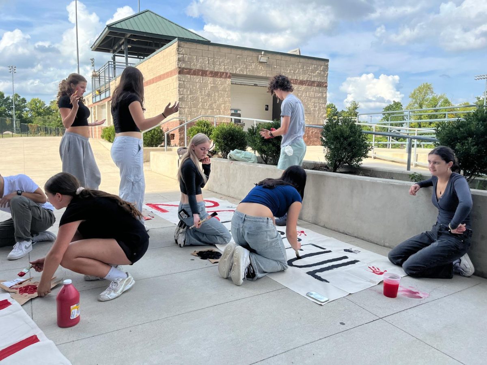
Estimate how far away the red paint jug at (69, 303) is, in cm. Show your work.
Edges: (67, 279), (68, 327)
Physical span: about 31.9 cm
Span in pixels = sqrt((68 - 67)^2 + (327 - 279)^2) = 48 px
Focal length: about 360 px
Depth = focal length * physical span / span in pixels = 360 * 31.9 / 48 = 239.2 cm
